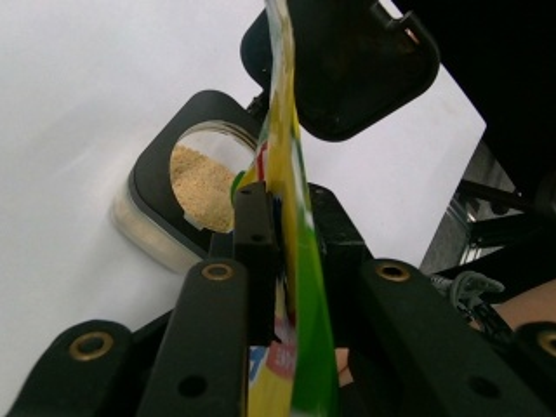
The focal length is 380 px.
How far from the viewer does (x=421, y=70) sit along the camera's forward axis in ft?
0.522

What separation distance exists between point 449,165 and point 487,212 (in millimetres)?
1263

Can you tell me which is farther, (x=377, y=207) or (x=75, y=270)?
(x=377, y=207)

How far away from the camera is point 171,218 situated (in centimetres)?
16.5

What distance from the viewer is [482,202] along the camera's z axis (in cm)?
149.3

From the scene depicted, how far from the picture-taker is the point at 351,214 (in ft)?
1.080

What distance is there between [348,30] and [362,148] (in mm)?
198

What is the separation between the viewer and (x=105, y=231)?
223 mm

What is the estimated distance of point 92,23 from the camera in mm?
243

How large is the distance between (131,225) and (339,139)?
12.3cm

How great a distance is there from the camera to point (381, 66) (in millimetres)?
164

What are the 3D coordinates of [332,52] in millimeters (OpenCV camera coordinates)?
(23, -68, 167)

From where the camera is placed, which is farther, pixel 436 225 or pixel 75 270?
pixel 436 225

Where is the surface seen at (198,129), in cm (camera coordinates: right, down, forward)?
(-4.0, -4.0, 18.9)

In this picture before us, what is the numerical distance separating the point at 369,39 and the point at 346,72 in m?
0.017

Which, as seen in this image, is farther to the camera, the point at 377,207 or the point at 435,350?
the point at 377,207

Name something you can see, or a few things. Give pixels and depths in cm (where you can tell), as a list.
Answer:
- tub (162,178): 16.6 cm
- thin pouch (301,216)

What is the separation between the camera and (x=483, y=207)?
1505mm
